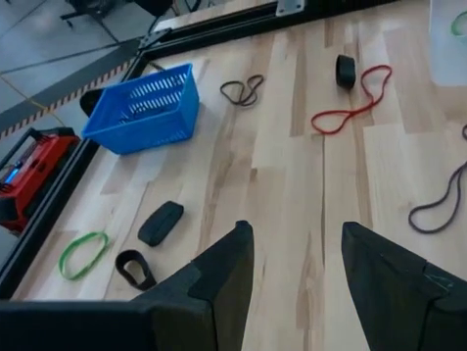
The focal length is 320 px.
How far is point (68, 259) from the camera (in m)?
0.374
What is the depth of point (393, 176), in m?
0.313
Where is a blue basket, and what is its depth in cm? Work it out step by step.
Position in the image: (144, 128)
Opposite edges: (85, 126), (198, 98)
Span in pixels = sqrt((198 - 85)^2 + (126 - 98)^2) = 116 px
True span: about 16.1 cm
Depth = focal length * true span / span in pixels = 320 * 16.1 / 116 = 44.4 cm
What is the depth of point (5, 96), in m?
3.129
